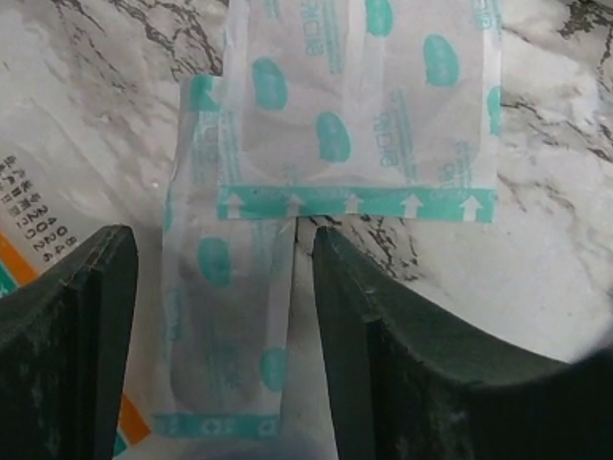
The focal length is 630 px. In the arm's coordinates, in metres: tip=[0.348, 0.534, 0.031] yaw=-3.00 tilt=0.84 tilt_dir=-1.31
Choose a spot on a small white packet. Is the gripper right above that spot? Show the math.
Small white packet: at (228, 268)
Where the gripper would land: (220, 242)
Gap right in the image ~ 0.001 m
Gap up in the image ~ -0.006 m
Image right, in the arm's axes = (cos(yaw), sin(yaw)) = (cos(-3.00), sin(-3.00)) = (-0.990, -0.141)
Image up, in the arm's axes = (-sin(yaw), cos(yaw)) = (0.141, -0.990)
Move = gap right * image right + gap up * image up = 0.001 * (-0.990, -0.141) + (-0.006) * (0.141, -0.990) = (-0.002, 0.006) m
Target = tip + move = (0.348, 0.534) + (-0.002, 0.006) = (0.346, 0.540) m
Length of the move = sqrt((-0.002)**2 + 0.006**2) = 0.006 m
Lined up (within 0.02 m)? 0.006 < 0.02, so yes
